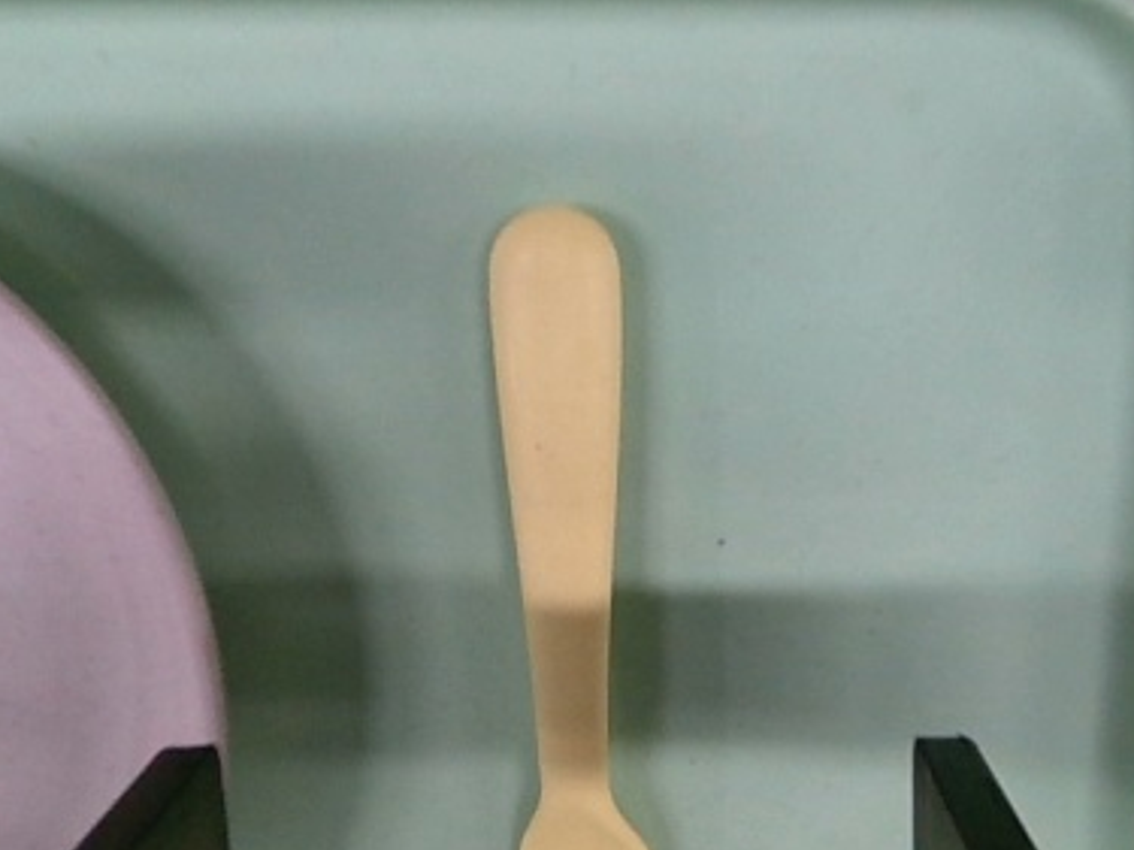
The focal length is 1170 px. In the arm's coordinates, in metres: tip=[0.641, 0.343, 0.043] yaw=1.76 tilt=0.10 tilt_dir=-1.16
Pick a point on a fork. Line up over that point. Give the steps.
Fork: pixel (570, 603)
Going straight down, the gripper lands at: (604, 651)
Gap right in the picture: about -0.006 m
Gap up in the picture: about 0.008 m
Picture right, in the arm's axes = (cos(yaw), sin(yaw)) = (cos(1.76), sin(1.76)) = (-0.188, 0.982)
Picture up, in the arm's axes = (-sin(yaw), cos(yaw)) = (-0.982, -0.188)
Move = gap right * picture right + gap up * picture up = -0.006 * (-0.188, 0.982) + 0.008 * (-0.982, -0.188) = (-0.007, -0.007) m
Target = tip + move = (0.641, 0.343) + (-0.007, -0.007) = (0.634, 0.336) m
Distance to move = sqrt((-0.007)^2 + (-0.007)^2) = 0.010 m
Lined up to begin with (within 0.02 m)? 0.010 < 0.02, so yes
